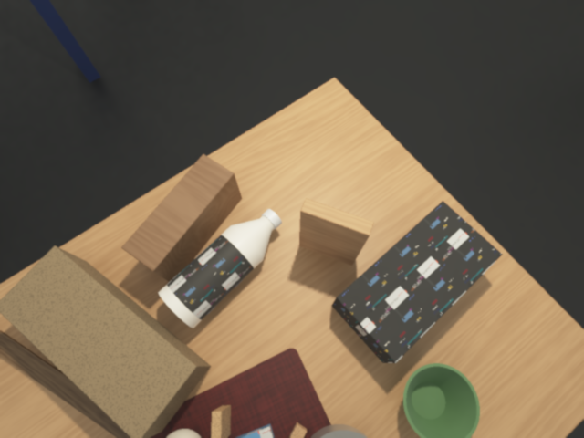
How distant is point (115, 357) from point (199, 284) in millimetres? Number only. 128
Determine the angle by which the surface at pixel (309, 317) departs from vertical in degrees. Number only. 90
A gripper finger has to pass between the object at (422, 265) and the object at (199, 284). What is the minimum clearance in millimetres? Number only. 117
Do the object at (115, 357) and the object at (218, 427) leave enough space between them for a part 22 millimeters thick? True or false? true
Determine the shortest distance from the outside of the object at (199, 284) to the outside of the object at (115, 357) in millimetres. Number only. 26
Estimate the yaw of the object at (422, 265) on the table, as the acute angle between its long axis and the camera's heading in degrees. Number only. 50
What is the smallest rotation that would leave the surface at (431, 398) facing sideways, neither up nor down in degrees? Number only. 90
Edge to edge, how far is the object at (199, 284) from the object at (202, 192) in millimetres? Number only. 8
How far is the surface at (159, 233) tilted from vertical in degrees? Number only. 90
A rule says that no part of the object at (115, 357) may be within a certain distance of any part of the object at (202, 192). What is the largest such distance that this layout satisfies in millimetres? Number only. 51
